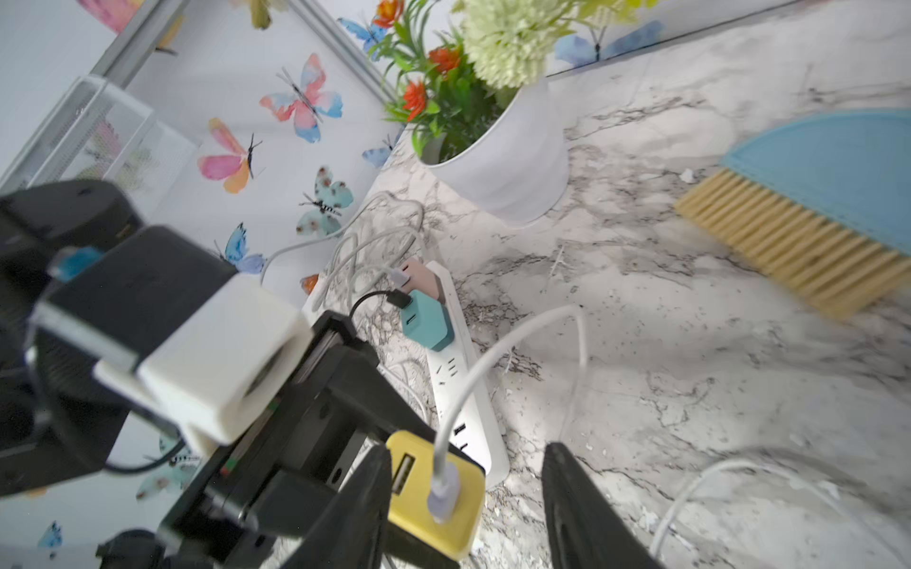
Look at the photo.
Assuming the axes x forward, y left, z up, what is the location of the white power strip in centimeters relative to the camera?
(24.2, -1.4, -11.0)
